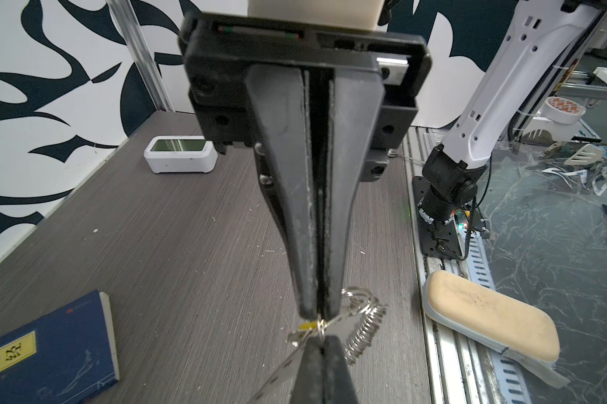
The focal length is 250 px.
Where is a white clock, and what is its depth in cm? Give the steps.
Pixel: (180, 153)
Edge pixels: (180, 136), (180, 172)
Size in pixels = 172 - 136 = 36 px
Physical size ≈ 8.3 cm
Depth = focal length × physical size / size in pixels = 250 × 8.3 / 36 = 57.6 cm
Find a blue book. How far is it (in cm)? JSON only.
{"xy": [34, 364], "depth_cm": 31.7}
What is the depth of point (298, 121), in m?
0.086
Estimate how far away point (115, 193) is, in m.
0.524
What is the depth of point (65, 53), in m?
0.509
